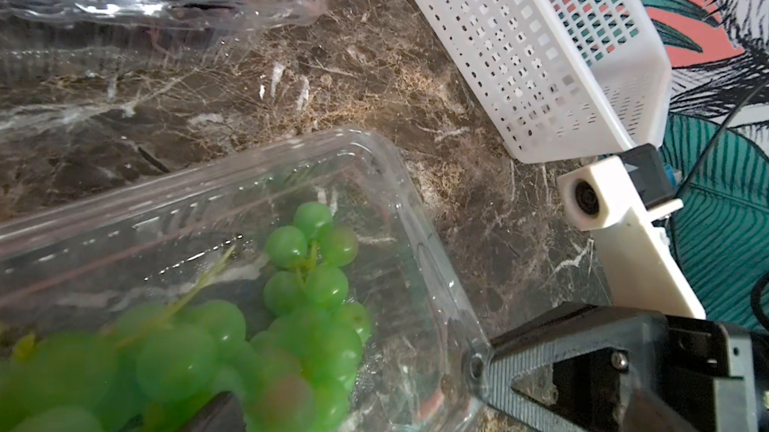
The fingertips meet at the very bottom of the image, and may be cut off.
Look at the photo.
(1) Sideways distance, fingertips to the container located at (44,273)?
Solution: Left 5.4 in.
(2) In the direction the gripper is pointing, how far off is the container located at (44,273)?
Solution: 1.9 in.
